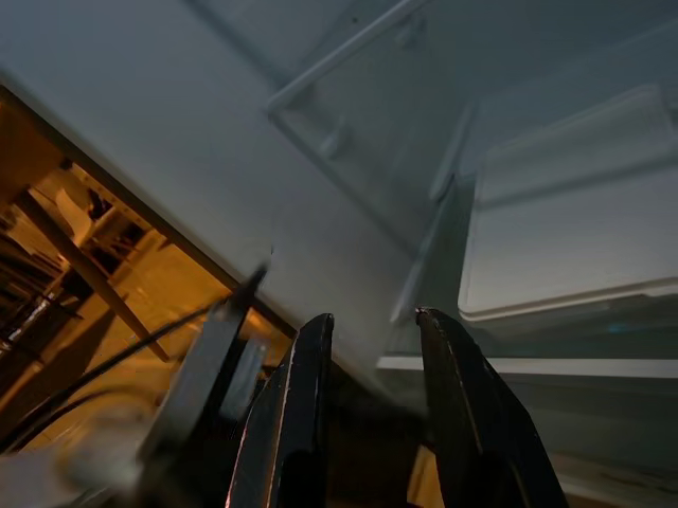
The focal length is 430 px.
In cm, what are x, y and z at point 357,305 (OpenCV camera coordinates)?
(1.7, 5.4, 40.0)

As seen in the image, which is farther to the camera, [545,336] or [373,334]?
[373,334]

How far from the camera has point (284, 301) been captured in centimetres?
35.2

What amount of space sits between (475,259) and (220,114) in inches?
8.87

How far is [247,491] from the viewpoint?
0.210 ft

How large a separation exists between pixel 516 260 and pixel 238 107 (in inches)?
9.52

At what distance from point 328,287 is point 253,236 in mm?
85

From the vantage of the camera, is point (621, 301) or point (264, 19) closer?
point (621, 301)

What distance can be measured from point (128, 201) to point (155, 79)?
0.089 meters

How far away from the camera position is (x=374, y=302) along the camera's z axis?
413mm

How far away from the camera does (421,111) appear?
49.5 centimetres

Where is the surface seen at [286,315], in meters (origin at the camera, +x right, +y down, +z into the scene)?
(-0.044, 0.056, 0.353)

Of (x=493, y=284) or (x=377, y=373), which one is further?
(x=377, y=373)

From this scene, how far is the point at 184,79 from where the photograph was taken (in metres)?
0.317

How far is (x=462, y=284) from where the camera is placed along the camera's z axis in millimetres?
314

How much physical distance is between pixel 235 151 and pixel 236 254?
81mm

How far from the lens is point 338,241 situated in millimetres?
395

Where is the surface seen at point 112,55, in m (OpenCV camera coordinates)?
(-0.152, -0.129, 0.286)

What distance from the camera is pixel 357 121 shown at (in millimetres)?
428

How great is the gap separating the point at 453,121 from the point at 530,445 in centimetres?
51.8

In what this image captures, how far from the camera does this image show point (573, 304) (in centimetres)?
25.4
